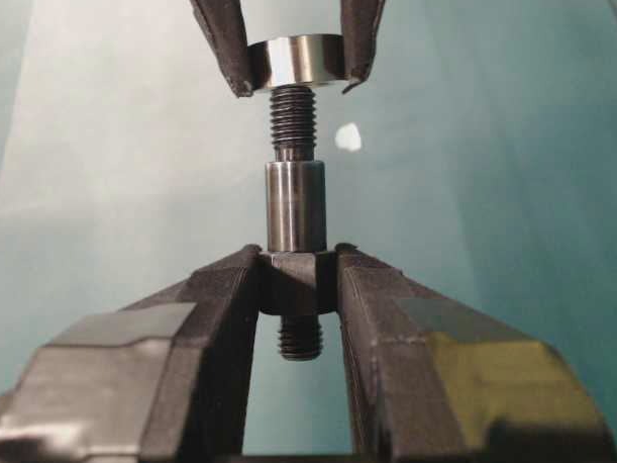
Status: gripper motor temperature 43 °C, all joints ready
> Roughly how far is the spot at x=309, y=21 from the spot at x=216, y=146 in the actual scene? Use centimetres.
9.7 centimeters
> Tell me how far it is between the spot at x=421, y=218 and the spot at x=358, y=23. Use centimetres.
15.2 centimeters
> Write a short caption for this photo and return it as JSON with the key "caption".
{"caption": "Dark gripper jaws holding metal parts above a teal surface"}
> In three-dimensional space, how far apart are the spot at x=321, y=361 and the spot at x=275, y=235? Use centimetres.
11.7 centimeters
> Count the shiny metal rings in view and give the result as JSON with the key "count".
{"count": 1}
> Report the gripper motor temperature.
43 °C
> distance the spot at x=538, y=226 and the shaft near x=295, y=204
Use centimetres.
15.7 centimeters
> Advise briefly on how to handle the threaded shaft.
Grip the smooth part, avoiding the threads
